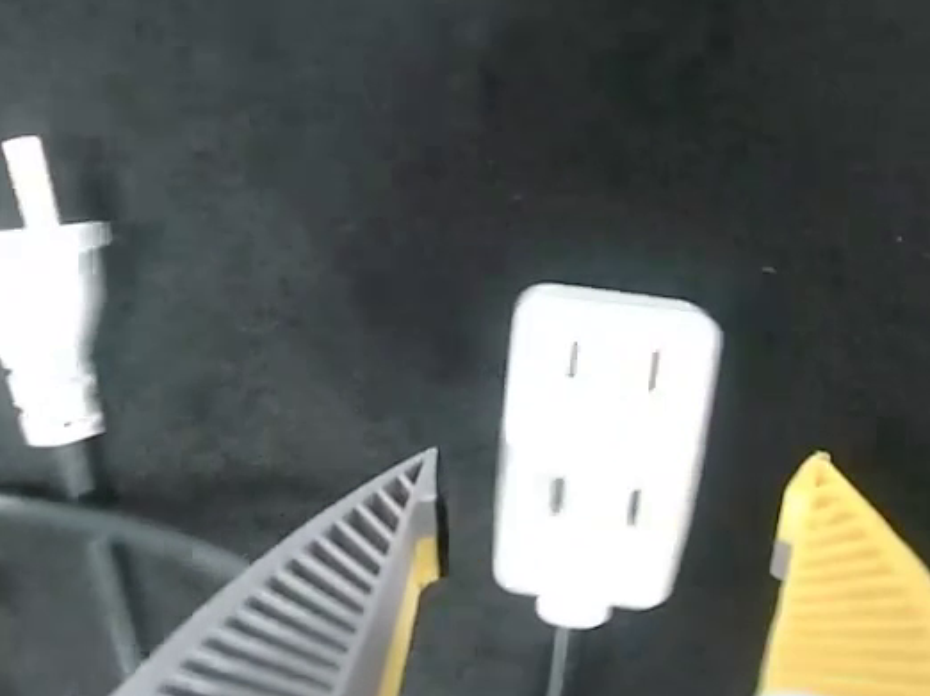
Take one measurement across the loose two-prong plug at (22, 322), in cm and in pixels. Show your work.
Real span: about 5.3 cm
Edges: (22, 137), (22, 429)
Span in pixels = 429 - 137 = 292 px
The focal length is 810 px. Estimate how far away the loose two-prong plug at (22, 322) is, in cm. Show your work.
Distance from the camera = focal length * real span / span in pixels = 810 * 5.3 / 292 = 14.7 cm
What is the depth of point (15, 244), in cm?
13.5
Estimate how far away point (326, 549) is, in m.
0.101
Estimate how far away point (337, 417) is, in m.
0.148
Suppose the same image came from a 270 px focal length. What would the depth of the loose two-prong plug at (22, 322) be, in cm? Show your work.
Distance from the camera = focal length * real span / span in pixels = 270 * 5.3 / 292 = 4.9 cm
